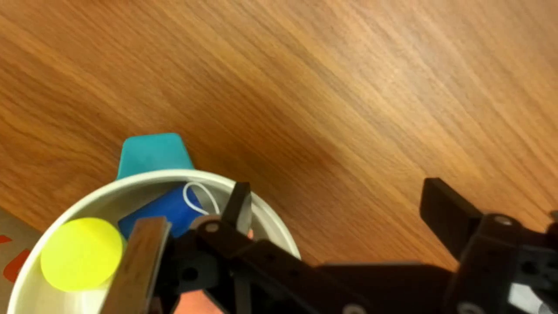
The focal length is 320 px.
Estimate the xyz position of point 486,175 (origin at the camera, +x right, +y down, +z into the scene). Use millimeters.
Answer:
(148, 14, 228)

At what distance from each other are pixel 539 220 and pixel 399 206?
0.375 feet

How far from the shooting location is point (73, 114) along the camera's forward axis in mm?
191

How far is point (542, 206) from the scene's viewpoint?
0.24 m

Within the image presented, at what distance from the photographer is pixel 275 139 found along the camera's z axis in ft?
0.68

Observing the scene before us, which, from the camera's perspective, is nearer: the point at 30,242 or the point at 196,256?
the point at 196,256

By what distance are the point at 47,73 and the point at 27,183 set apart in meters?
0.07

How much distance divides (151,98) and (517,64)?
0.23 m

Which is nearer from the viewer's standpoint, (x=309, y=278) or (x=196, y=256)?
(x=309, y=278)

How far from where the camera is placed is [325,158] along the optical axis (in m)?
0.21

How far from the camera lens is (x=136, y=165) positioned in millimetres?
175

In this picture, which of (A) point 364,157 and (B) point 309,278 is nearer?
(B) point 309,278

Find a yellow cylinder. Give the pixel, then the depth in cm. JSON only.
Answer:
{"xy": [82, 254], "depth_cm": 13.8}

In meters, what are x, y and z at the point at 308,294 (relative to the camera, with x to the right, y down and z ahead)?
(0.007, 0.032, 0.074)

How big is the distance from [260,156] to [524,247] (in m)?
0.14

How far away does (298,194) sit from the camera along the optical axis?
0.716 feet

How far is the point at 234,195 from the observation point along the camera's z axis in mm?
138

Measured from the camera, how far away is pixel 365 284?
0.287 feet
